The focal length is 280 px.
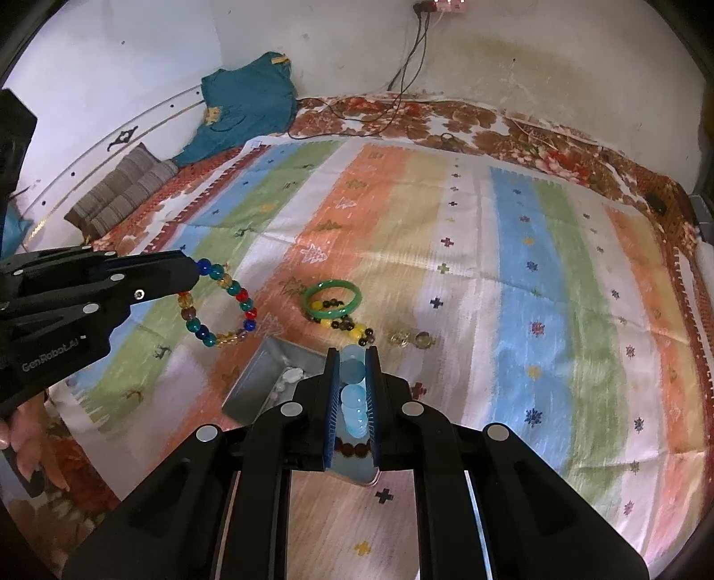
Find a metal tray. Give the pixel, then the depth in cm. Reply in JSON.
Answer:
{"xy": [251, 388], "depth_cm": 23.6}

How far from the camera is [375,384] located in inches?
3.70

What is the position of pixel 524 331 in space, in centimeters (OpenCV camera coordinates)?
(21.0, 4.9, 29.5)

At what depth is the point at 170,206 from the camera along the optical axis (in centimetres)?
56.7

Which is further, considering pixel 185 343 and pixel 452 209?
pixel 452 209

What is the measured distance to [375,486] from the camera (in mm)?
206

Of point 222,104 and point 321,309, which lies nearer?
point 321,309

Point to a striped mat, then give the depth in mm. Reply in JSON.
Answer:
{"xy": [513, 277], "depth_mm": 348}

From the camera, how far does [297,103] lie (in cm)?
86.5

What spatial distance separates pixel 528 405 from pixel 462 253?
0.764ft

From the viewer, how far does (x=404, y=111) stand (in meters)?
0.76

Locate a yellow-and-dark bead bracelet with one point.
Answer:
[352, 330]

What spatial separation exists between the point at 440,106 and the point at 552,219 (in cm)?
56.6

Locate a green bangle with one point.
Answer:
[333,300]

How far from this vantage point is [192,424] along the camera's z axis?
0.24 meters

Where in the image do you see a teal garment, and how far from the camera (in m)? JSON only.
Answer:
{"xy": [241, 116], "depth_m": 0.737}

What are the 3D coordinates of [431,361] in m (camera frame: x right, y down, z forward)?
(0.082, 0.075, 0.286)

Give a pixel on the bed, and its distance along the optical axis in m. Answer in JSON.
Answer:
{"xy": [513, 129], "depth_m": 0.633}

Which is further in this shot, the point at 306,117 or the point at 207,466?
the point at 306,117

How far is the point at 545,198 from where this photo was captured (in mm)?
478

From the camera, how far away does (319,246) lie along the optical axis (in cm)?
41.5

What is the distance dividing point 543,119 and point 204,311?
1089mm

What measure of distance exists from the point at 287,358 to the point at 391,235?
0.25 metres
